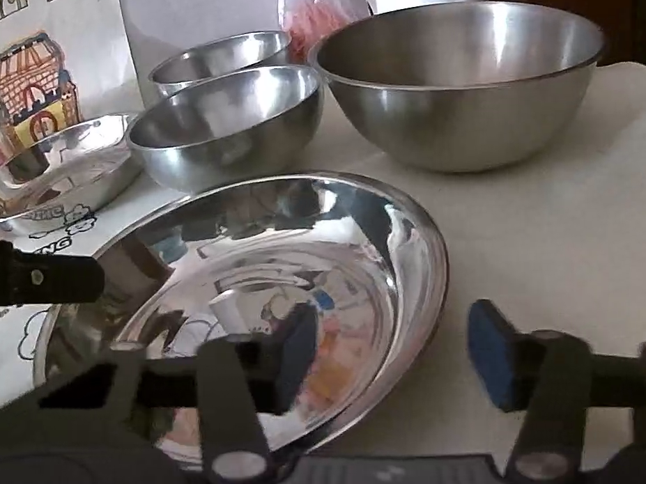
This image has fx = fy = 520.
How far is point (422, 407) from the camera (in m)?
0.16
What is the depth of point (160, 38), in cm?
43.7
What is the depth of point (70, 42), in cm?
38.6
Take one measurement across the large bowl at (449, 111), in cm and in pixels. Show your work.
Actual size ~ 13.0 cm
Edges: (330, 87), (587, 87)
Size in the image = 587 - 330 = 257 px
